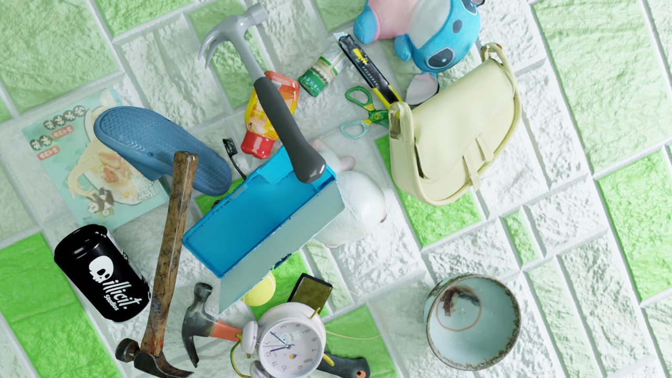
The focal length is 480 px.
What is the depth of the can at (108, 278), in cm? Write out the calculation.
Edges: (71, 232), (136, 316)
Actual size ≈ 15.9 cm
Size in pixels = sqrt((136 - 71)^2 + (316 - 232)^2) = 106 px
Depth = focal length * actual size / size in pixels = 480 * 15.9 / 106 = 72.0 cm
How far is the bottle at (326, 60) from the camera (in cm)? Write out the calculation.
Edges: (349, 34), (305, 90)
Actual size ≈ 11.3 cm
Size in pixels = sqrt((349 - 305)^2 + (90 - 34)^2) = 71 px
Depth = focal length * actual size / size in pixels = 480 * 11.3 / 71 = 76.4 cm
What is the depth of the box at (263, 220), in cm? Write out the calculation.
Edges: (209, 269), (326, 165)
Actual size ≈ 22.4 cm
Size in pixels = sqrt((326 - 209)^2 + (269 - 165)^2) = 157 px
Depth = focal length * actual size / size in pixels = 480 * 22.4 / 157 = 68.5 cm
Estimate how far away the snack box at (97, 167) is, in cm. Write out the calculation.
Edges: (66, 106), (126, 222)
Actual size ≈ 20.2 cm
Size in pixels = sqrt((126 - 66)^2 + (222 - 106)^2) = 131 px
Depth = focal length * actual size / size in pixels = 480 * 20.2 / 131 = 74.0 cm
